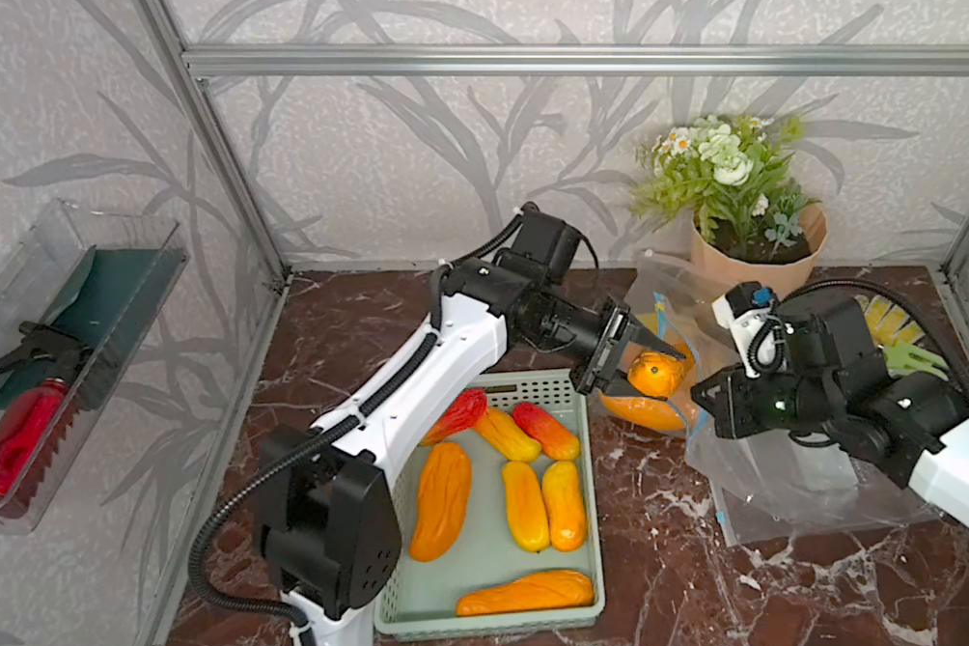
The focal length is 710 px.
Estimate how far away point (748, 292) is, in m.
0.689
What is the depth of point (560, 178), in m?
1.140
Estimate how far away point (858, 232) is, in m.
1.236
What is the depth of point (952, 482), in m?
0.509
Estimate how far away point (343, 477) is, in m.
0.482
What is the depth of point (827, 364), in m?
0.595
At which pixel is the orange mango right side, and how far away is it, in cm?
(562, 488), 91.4 cm
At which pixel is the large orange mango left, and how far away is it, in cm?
(444, 482), 90.5 cm
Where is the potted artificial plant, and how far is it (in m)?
(728, 175), 0.923 m
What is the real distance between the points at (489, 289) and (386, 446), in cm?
18.2
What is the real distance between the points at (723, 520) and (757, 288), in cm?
38.0
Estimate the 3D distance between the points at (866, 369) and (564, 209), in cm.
69.1
